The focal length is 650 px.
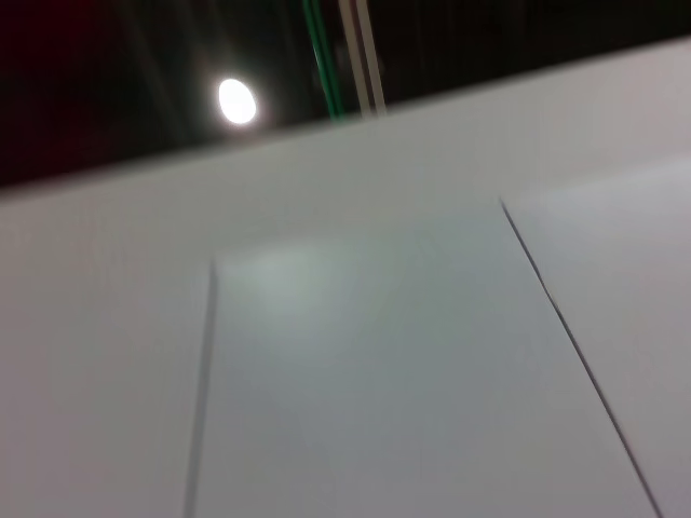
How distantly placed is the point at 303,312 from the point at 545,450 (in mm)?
300

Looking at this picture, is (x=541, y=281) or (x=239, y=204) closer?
(x=541, y=281)

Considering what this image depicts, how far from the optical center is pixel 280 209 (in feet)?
2.958

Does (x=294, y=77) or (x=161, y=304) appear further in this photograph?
(x=294, y=77)

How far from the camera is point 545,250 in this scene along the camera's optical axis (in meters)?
0.742

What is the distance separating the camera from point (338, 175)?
94.1 centimetres

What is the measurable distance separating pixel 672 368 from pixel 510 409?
0.498ft

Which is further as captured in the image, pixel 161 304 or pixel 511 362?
pixel 161 304

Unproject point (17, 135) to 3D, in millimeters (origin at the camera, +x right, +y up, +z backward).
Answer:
(-1309, 489, -2580)

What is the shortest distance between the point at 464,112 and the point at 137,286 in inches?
21.51

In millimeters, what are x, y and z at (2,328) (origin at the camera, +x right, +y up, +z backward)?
(-430, -84, -812)

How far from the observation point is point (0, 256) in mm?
940

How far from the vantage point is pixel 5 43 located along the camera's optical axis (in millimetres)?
2420

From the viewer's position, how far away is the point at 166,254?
34.34 inches

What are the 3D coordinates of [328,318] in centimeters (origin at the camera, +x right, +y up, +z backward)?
(-2.7, -6.5, -72.0)

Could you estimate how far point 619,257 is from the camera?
0.714 m

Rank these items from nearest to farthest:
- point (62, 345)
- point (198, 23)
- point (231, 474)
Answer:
point (231, 474), point (62, 345), point (198, 23)

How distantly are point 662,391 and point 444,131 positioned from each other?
52.2 cm

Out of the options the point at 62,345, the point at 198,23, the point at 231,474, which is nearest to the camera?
the point at 231,474

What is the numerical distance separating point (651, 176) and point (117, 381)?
0.669 meters

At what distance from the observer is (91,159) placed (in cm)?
265.7

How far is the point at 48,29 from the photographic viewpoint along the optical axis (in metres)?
2.410

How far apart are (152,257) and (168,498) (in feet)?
1.220
